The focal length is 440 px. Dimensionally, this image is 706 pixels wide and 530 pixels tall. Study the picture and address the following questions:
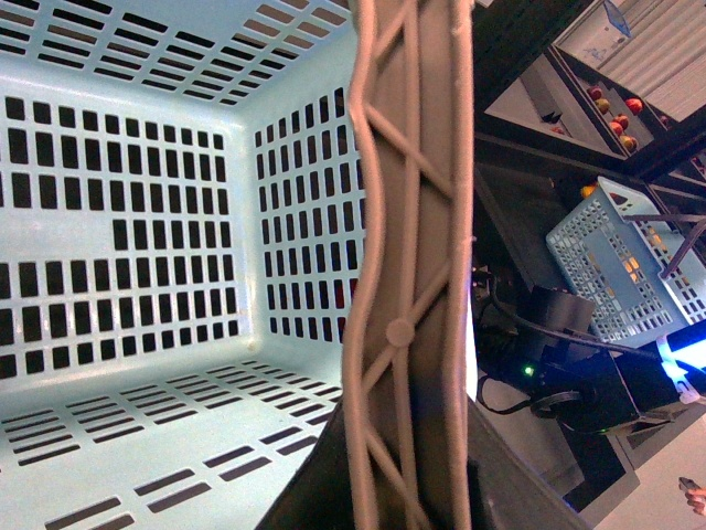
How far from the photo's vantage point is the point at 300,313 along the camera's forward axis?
1.077ft

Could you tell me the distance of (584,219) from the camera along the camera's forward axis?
126.3 centimetres

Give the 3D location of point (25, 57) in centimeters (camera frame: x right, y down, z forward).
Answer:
(-19.2, -12.5, 25.7)

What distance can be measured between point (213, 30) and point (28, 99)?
0.123 m

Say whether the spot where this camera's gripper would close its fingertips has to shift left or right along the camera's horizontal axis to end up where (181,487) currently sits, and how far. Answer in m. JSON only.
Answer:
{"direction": "left", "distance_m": 0.086}

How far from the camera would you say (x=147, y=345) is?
305mm

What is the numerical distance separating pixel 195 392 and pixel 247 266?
0.361 feet

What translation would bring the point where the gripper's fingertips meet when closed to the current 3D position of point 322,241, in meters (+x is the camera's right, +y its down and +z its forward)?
(-0.032, -0.039, 0.207)

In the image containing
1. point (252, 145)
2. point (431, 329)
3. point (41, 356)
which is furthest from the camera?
point (252, 145)

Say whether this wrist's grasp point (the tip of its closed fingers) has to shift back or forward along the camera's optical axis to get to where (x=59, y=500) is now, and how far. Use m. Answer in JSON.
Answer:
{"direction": "forward", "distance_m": 0.076}

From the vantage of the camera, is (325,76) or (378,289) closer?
(378,289)

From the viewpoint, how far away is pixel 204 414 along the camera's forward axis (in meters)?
0.252

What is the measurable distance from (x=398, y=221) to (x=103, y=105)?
0.984 feet

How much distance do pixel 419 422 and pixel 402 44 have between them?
2.48 inches

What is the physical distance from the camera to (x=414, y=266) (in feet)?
0.230

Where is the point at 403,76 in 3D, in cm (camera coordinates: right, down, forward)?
(0.8, -3.3, 7.4)

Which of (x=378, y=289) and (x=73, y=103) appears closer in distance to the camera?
(x=378, y=289)

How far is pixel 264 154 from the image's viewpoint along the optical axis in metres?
0.344

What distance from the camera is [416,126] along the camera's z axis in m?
0.072

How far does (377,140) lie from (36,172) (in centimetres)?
27.7

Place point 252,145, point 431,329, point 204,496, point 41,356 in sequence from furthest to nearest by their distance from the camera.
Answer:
point 252,145, point 41,356, point 204,496, point 431,329

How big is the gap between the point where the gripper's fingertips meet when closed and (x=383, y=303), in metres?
0.033

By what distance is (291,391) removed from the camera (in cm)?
28.6

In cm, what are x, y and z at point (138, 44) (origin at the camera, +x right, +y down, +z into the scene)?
(-12.4, -13.1, 25.2)

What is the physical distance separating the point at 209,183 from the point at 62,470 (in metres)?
0.213

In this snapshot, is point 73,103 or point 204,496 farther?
point 73,103

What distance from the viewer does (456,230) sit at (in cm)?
6.7
